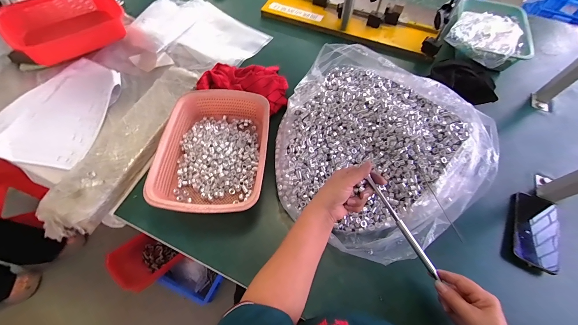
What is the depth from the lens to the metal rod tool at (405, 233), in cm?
42.7
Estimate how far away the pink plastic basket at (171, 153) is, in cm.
54.6
